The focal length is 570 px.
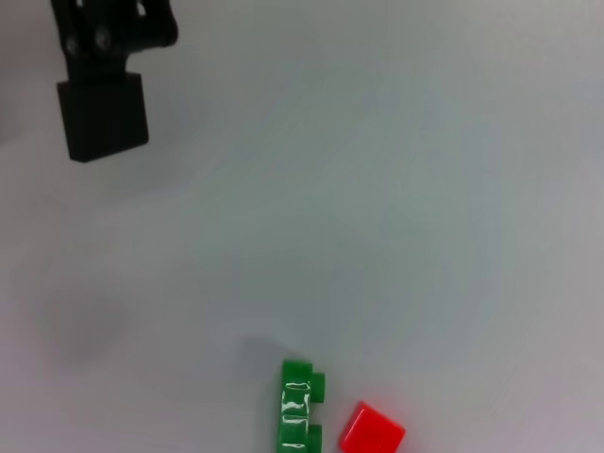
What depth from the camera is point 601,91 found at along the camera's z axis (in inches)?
7.95

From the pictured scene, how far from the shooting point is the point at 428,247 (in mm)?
195

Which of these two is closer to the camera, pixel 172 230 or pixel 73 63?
pixel 73 63

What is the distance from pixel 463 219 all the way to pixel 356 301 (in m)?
0.05

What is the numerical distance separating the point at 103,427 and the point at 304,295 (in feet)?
0.26

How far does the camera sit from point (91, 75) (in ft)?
0.46

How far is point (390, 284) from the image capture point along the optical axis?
193 mm

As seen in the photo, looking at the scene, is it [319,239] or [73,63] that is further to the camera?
[319,239]

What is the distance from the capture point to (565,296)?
191 millimetres

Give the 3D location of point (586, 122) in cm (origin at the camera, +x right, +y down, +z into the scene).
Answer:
(10.0, -3.7, 20.0)

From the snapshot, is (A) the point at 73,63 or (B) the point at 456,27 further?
(B) the point at 456,27

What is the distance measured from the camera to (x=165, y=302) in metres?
0.19

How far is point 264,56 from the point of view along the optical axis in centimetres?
20.7

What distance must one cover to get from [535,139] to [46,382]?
0.602 ft

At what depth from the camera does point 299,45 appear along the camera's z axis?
208 millimetres

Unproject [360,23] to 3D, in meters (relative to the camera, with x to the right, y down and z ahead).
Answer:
(0.023, -0.075, 0.208)

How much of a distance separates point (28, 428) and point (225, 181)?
0.10 m

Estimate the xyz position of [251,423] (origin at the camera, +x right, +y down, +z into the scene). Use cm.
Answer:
(-1.4, 6.3, 18.7)

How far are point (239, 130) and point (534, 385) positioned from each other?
0.13 m

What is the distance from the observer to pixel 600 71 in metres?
0.20
